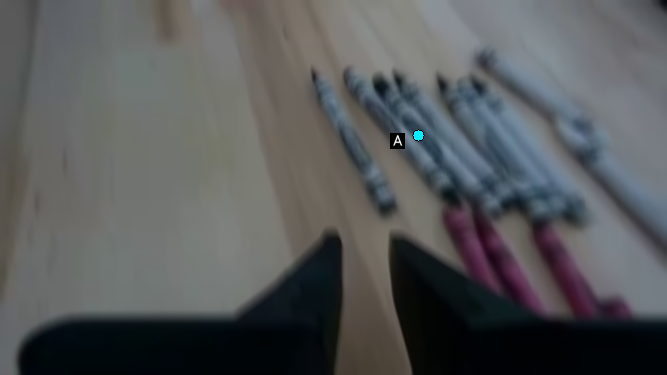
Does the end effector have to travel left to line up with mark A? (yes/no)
no
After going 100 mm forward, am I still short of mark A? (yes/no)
no
